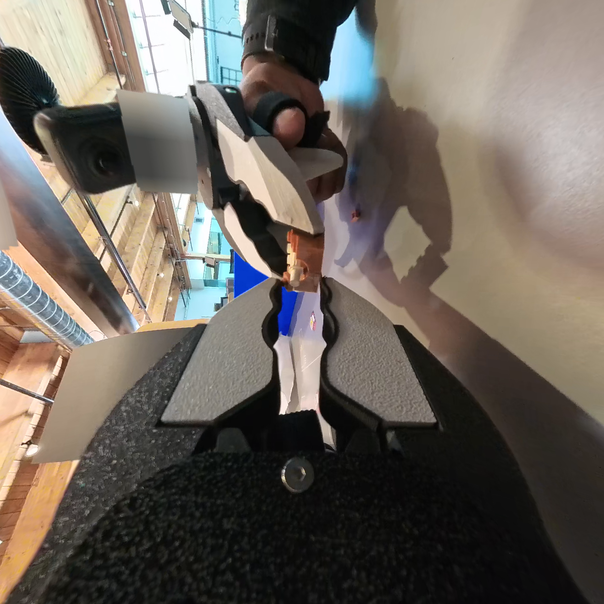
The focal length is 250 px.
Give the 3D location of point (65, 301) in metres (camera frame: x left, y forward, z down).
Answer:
(2.753, 2.947, -0.005)

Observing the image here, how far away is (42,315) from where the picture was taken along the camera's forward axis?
2.32m

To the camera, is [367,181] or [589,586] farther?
[367,181]

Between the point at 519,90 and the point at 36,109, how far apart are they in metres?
1.89

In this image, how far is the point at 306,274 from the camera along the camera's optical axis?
0.419 feet

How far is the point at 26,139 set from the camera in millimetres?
1178

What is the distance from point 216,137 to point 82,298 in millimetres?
3970

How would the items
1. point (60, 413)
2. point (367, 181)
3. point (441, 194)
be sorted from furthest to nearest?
point (60, 413)
point (367, 181)
point (441, 194)

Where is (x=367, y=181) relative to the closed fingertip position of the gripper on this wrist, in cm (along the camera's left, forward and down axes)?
(-5.2, 5.3, -8.2)

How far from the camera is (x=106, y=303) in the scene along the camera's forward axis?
3.33m

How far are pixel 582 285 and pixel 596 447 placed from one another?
0.04 m

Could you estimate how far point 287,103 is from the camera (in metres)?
0.13

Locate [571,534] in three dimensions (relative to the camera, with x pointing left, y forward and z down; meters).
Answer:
(-0.076, 0.071, 0.065)

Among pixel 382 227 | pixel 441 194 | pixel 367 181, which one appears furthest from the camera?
pixel 367 181

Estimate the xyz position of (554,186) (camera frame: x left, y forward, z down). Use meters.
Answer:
(-0.078, 0.079, -0.036)

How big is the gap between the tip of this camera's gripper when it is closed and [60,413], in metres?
0.82

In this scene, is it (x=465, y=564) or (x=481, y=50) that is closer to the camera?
(x=465, y=564)

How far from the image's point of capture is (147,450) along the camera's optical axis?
5.6 cm

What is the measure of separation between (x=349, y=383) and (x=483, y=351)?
0.06 m

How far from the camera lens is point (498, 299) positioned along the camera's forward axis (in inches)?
3.70

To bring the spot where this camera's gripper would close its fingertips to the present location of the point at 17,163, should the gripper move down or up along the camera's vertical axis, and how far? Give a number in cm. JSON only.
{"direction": "up", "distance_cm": 95.4}

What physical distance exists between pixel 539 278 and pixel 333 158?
4.58 inches

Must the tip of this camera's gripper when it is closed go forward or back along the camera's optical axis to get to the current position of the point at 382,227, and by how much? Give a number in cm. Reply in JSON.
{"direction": "forward", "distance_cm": 3.1}

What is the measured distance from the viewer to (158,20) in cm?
433.2

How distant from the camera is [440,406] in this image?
0.07 metres

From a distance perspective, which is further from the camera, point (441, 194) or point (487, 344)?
point (441, 194)

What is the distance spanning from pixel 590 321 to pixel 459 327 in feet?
0.14
